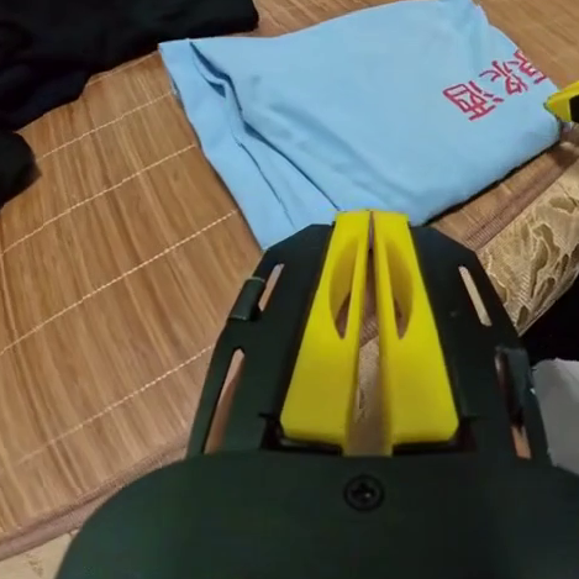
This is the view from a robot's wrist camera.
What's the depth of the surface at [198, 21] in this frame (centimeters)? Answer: Approximately 32.2cm.
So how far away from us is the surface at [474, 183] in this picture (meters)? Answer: Approximately 0.249m.
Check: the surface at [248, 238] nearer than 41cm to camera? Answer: Yes.
